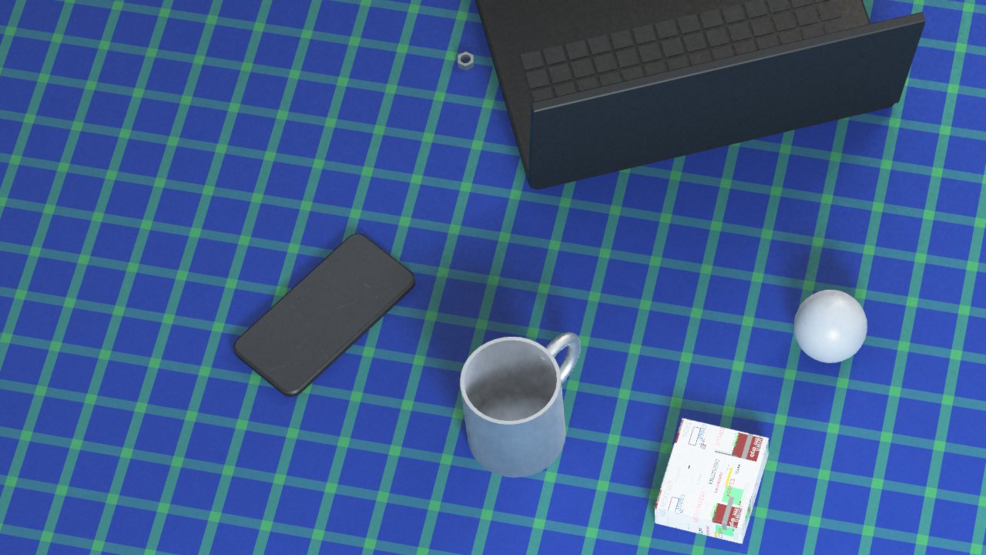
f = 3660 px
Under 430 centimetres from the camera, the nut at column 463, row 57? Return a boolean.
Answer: True
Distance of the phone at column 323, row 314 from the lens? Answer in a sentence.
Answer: As far as I can tell, the phone at column 323, row 314 is 290 centimetres from the camera.
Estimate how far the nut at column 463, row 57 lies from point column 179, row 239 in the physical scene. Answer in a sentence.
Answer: Going straight from point column 179, row 239 to the nut at column 463, row 57 covers 28 centimetres.
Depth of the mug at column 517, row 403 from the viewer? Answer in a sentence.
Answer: From the lens, the mug at column 517, row 403 is about 285 centimetres away.
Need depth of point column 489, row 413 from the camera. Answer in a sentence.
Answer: In this image, the depth of point column 489, row 413 is roughly 284 centimetres.
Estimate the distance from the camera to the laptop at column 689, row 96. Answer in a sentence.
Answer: The laptop at column 689, row 96 is at a depth of 282 centimetres.
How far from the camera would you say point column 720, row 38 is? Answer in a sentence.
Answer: Point column 720, row 38 appears at a camera distance of 300 centimetres.
